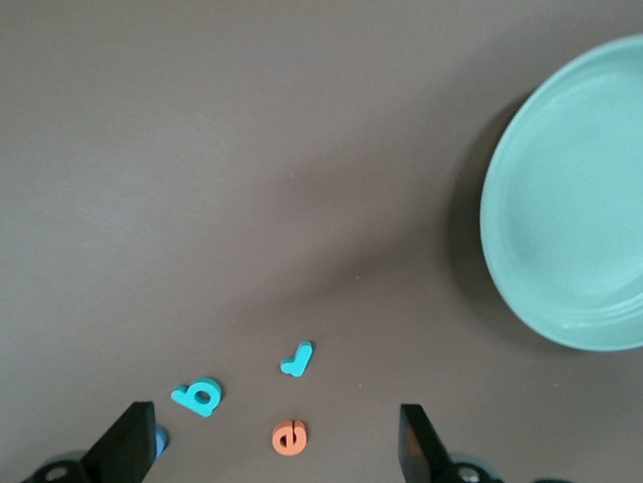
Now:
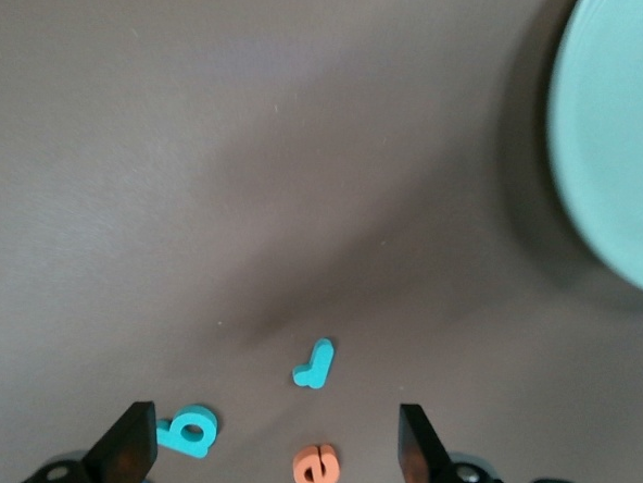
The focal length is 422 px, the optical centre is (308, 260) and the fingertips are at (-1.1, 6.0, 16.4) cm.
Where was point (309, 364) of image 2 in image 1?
[293, 358]
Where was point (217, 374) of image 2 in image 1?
[225, 357]
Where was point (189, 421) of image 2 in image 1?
[201, 388]
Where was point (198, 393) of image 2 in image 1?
[209, 369]
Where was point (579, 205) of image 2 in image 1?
[496, 270]
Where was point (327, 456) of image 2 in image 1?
[298, 429]
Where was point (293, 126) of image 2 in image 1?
[302, 188]
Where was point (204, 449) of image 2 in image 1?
[209, 411]
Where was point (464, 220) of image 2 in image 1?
[419, 269]
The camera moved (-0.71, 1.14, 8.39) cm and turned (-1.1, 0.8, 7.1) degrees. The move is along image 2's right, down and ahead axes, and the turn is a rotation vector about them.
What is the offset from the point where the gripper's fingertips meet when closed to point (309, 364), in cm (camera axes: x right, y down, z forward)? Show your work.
Match in image 1: (293, 358)
Lens distortion: small
Corrected for the turn = (293, 358) rotated by (1.1, -0.8, -7.1) degrees = (299, 351)
Shift in y = 351 − 364 = -13 px
Pixels from centre = 351 − 260 = 91 px
Depth = (focal length × move down − pixels from centre × move ahead) / shift = (422 × 1.14 − 91 × 8.39) / (-13) = (481.08 − 763.49) / (-13) = -282.41 / (-13) = 21.7 cm
Right of the camera = (x − centre x) × depth / focal length = (309 − 308) × 21.7 / 422 = 0.1 cm
Down from the camera = (y − centre y) × depth / focal length = (364 − 260) × 21.7 / 422 = 5.3 cm
Offset = (right, down, depth) − fingertips = (0.1, 5.3, 21.7) − (-1.1, 6.0, 16.4) = (1.2, -0.7, 5.3) cm
Between the fingers? no
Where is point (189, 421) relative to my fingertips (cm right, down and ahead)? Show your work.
Match in image 1: (201, 388)
Lens distortion: small
Corrected for the turn = (201, 388) rotated by (1.1, -0.8, -7.1) degrees = (212, 392)
Shift in y = 392 − 421 = -29 px
Pixels from centre = 392 − 260 = 132 px
Depth = (focal length × move down − pixels from centre × move ahead) / shift = (422 × 1.14 − 132 × 8.39) / (-29) = (481.08 − 1107.48) / (-29) = -626.4 / (-29) = 21.6 cm
Right of the camera = (x − centre x) × depth / focal length = (189 − 308) × 21.6 / 422 = -6.1 cm
Down from the camera = (y − centre y) × depth / focal length = (421 − 260) × 21.6 / 422 = 8.2 cm
Offset = (right, down, depth) − fingertips = (-6.1, 8.2, 21.6) − (-1.1, 6.0, 16.4) = (-5.0, 2.2, 5.2) cm
Between the fingers? no
